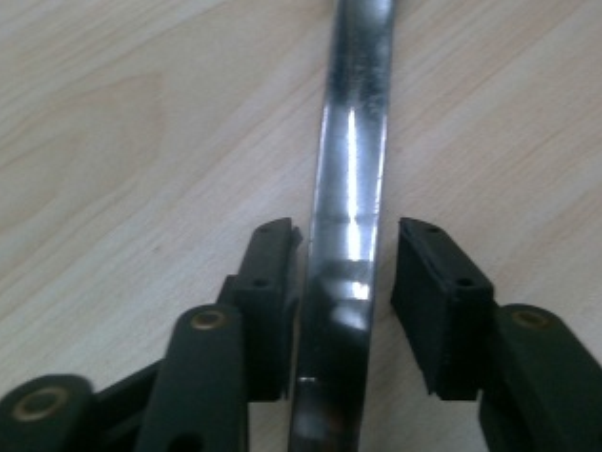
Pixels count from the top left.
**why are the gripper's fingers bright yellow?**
they're not yellow, the gripper's fingers are black.

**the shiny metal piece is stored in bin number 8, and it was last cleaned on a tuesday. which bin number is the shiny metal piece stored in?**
it's stored in bin number 8.

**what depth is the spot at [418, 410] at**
Roughly 4.3 inches from the viewpoint.

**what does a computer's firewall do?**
it filters network traffic to help block unwanted connections.

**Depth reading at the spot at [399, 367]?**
Close to 4.3 inches.

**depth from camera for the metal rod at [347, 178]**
Somewhere near 3.7 inches.

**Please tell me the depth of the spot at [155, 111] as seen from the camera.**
Approximately 4.8 inches.

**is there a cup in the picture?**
no, there's no cup.

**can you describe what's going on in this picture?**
a long, shiny metal strip lies on a pale surface with a wood-grain pattern. two dark gripper fingers reach in from the bottom, one on each side of the strip. light is reflecting off the metal.

